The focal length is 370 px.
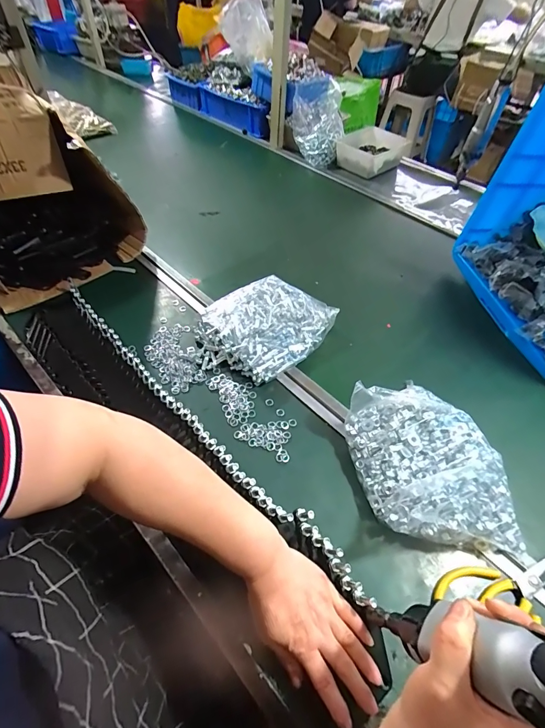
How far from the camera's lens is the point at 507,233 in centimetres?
78.7

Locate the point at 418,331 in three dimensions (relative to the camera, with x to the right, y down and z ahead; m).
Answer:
(0.272, -0.061, 0.686)

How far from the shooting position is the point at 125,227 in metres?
0.760

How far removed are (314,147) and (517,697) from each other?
1.289 m

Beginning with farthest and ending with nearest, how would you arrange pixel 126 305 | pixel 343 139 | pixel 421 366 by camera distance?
pixel 343 139
pixel 126 305
pixel 421 366

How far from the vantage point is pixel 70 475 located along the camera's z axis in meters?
0.278

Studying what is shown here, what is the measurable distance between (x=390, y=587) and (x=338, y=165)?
1139 millimetres

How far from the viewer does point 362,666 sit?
1.166 ft

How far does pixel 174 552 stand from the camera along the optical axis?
43.2 cm

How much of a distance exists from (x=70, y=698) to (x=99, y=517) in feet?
1.401

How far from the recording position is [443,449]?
470 mm

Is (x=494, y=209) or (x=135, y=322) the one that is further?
(x=494, y=209)

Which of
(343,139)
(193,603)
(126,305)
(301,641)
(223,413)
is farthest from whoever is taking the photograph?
(343,139)

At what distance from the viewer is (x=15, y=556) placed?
25.3cm

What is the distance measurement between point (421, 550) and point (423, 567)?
19 mm

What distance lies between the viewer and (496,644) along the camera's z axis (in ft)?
0.738

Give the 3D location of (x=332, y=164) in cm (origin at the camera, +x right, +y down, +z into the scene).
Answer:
(19.1, -63.1, 116.1)

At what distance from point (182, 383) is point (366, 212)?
769 millimetres

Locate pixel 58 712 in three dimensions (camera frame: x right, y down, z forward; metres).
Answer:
(-0.112, 0.181, 0.191)

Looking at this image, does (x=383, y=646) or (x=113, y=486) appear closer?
(x=113, y=486)

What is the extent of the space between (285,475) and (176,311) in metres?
0.377

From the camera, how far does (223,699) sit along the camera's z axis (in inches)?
19.20
